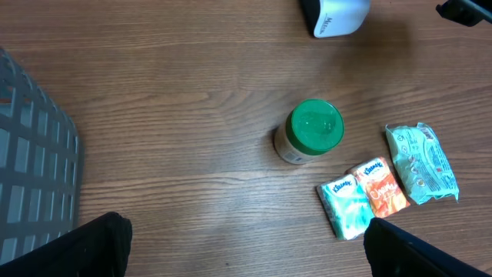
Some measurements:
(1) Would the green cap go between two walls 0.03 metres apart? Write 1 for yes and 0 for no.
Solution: 0
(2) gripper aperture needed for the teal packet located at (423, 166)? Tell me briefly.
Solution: Just about 0.075 metres.
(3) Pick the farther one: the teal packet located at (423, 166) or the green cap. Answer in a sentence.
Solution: It's the teal packet.
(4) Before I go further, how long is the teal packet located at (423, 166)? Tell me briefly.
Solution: close to 0.111 metres
